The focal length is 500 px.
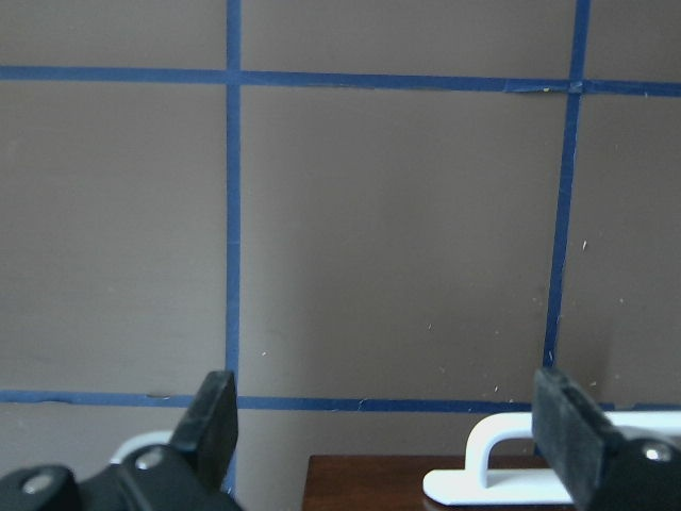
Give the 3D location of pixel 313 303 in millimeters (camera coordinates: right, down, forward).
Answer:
(-26, 37, 370)

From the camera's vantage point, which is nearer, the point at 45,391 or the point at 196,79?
the point at 196,79

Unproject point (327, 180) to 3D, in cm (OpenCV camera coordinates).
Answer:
(-1.6, -5.3, 36.0)

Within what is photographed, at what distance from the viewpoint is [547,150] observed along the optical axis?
359 millimetres

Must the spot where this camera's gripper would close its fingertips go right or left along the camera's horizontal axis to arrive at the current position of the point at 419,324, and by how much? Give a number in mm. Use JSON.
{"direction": "right", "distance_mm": 42}

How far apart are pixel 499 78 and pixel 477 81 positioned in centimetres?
1.6

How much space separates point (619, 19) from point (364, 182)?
21.3 cm

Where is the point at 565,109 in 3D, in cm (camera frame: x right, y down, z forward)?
(15.5, -10.4, 35.6)

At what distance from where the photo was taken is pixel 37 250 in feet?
1.192

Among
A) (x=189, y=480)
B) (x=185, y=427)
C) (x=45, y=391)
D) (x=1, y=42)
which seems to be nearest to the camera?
(x=189, y=480)

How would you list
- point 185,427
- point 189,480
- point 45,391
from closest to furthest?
point 189,480 < point 185,427 < point 45,391

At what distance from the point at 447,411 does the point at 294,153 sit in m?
0.225

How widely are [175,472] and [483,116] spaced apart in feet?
1.061

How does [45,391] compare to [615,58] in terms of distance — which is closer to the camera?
[615,58]

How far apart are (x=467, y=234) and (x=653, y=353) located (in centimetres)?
17.1

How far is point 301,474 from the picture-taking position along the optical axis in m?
0.385

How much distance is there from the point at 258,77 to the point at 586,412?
30.9 cm

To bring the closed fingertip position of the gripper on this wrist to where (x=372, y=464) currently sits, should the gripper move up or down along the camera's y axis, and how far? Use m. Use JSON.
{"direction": "down", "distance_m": 0.071}

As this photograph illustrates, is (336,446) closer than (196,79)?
No

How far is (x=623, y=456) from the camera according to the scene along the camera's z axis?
3.75 inches

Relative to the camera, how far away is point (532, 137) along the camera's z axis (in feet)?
1.174

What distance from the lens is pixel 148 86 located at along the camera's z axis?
1.149ft

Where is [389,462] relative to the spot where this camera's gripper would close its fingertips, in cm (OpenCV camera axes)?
(1.0, 7.1, 10.2)

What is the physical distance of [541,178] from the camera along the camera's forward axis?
36.1 centimetres

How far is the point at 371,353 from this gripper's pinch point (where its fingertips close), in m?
0.219

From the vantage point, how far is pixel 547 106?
0.355 metres

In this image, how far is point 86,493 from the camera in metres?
0.096
